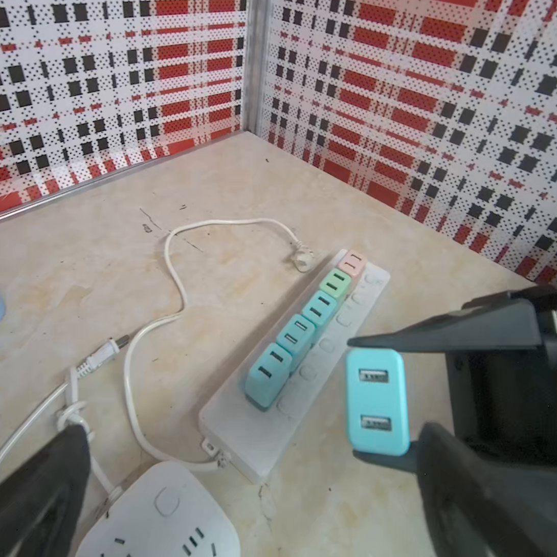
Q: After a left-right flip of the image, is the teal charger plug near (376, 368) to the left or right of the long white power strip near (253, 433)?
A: left
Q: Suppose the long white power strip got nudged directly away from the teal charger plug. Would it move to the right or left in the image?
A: left
